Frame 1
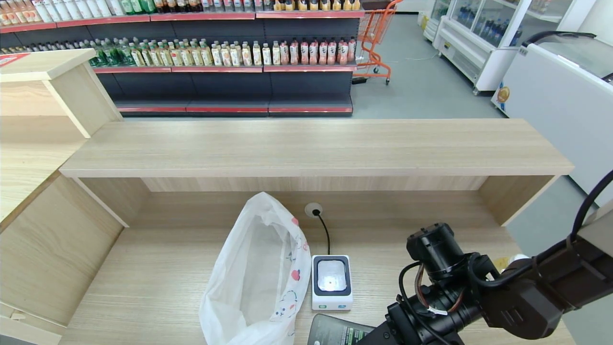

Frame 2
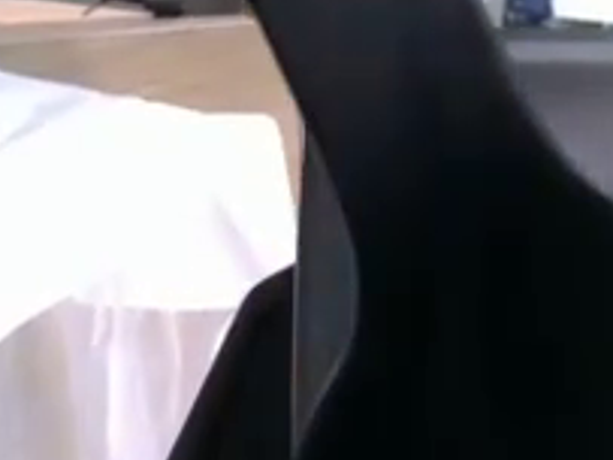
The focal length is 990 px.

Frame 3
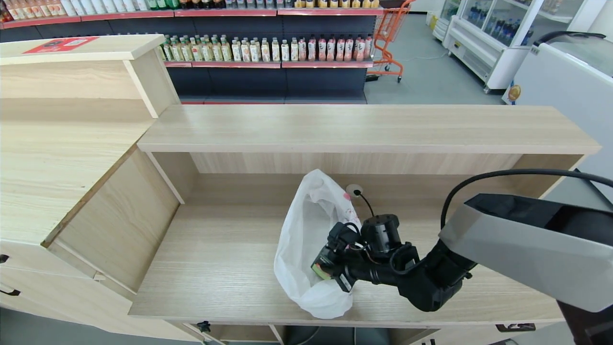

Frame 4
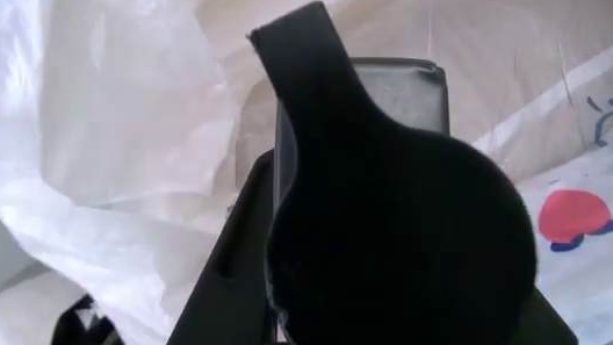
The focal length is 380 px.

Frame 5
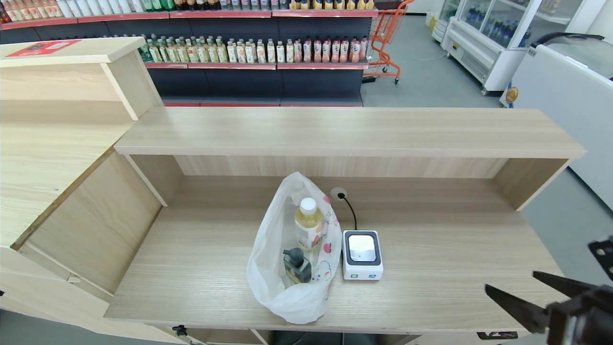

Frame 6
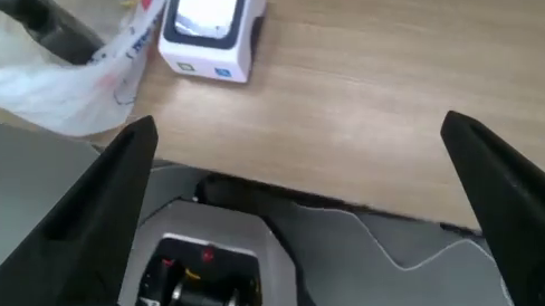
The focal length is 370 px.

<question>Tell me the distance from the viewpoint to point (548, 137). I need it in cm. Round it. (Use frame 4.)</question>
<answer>~17 cm.</answer>
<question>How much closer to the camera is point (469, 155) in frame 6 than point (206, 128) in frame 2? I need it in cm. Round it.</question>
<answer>23 cm.</answer>
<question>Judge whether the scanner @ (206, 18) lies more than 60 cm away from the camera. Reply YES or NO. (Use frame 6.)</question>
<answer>NO.</answer>
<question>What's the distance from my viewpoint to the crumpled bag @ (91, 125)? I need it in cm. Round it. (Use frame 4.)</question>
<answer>~12 cm.</answer>
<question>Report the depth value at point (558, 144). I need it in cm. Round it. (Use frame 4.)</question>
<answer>~17 cm.</answer>
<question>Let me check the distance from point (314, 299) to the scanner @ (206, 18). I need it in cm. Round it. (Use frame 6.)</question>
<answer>~93 cm.</answer>
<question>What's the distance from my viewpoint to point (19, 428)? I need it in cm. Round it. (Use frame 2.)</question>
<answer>~41 cm.</answer>
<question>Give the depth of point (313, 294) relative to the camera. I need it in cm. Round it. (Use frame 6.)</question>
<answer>~110 cm.</answer>
